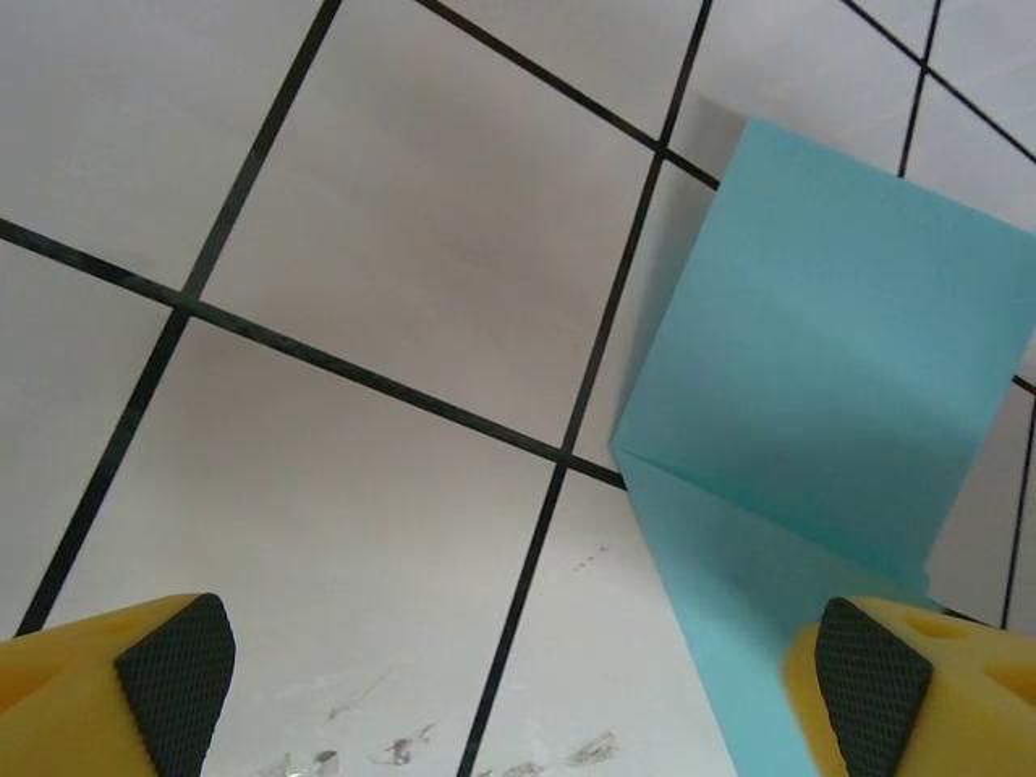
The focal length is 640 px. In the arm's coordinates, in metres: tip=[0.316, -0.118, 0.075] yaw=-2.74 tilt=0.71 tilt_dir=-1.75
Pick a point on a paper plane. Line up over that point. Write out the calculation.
Paper plane: pixel (826, 373)
Spot straight below the gripper: (403, 562)
Gap right in the image ~ 0.132 m
Gap up in the image ~ 0.052 m
Image right, in the arm's axes = (cos(yaw), sin(yaw)) = (cos(-2.74), sin(-2.74)) = (-0.920, -0.391)
Image up, in the arm's axes = (-sin(yaw), cos(yaw)) = (0.391, -0.920)
Move = gap right * image right + gap up * image up = 0.132 * (-0.920, -0.391) + 0.052 * (0.391, -0.920) = (-0.101, -0.099) m
Goal = tip + move = (0.316, -0.118) + (-0.101, -0.099) = (0.215, -0.217) m
Distance to move = sqrt((-0.101)**2 + (-0.099)**2) = 0.141 m
Lined up before moving (within 0.02 m)? 0.141 >= 0.02, so no
